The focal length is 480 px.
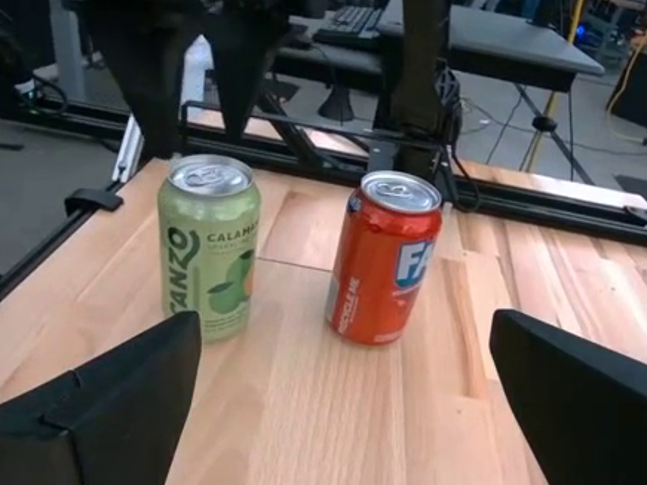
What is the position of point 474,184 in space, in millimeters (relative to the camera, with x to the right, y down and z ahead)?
(214, -83, 694)

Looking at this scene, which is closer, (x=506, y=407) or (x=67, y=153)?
(x=506, y=407)

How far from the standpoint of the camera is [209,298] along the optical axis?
1.047 ft

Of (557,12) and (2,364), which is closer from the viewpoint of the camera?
(2,364)

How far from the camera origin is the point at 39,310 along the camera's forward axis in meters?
0.40

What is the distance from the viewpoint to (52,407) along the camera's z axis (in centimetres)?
6.2

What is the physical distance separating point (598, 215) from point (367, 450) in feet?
1.88

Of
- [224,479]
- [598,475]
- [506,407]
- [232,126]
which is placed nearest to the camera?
[598,475]

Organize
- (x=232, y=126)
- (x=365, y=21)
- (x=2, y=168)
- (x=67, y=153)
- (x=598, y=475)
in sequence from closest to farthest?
(x=598, y=475) < (x=232, y=126) < (x=365, y=21) < (x=2, y=168) < (x=67, y=153)

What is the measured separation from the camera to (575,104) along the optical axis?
4.42 metres

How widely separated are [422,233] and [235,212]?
0.390 feet

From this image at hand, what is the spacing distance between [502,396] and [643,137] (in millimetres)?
4321

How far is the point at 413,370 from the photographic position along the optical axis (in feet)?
1.37

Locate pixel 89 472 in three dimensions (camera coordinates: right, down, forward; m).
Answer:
(-0.031, 0.030, 0.062)

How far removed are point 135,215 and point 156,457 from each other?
0.50m

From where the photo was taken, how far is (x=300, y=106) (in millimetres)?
3207

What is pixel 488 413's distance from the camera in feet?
1.29

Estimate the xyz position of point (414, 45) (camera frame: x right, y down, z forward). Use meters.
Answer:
(0.101, -0.218, 0.535)

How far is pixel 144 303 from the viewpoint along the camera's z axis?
431mm

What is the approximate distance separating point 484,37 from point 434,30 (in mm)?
634

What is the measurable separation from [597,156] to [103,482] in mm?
3873

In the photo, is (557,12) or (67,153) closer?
(557,12)

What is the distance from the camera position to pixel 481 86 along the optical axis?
3.72 m
